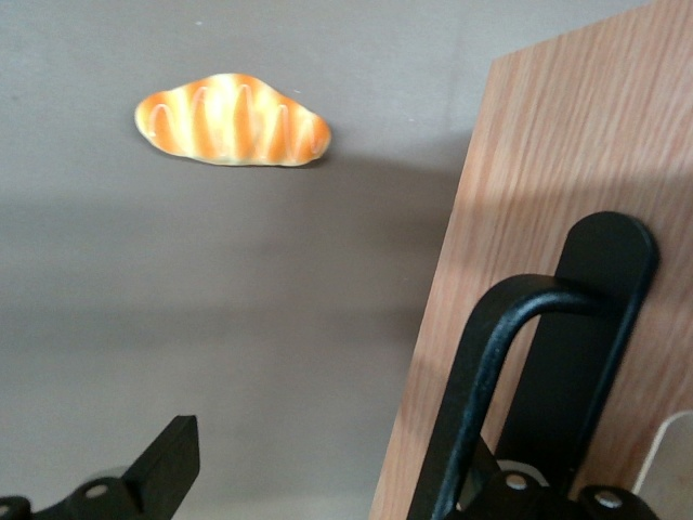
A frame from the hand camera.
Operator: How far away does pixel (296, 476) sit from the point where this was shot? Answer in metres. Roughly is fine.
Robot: 0.42
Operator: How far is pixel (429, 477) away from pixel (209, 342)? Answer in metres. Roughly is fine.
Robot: 0.28
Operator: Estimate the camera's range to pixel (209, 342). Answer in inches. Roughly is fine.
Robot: 14
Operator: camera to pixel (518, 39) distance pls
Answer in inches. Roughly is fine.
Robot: 14
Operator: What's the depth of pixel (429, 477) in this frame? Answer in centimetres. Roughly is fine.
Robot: 12
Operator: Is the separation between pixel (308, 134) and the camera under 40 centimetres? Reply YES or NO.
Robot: YES
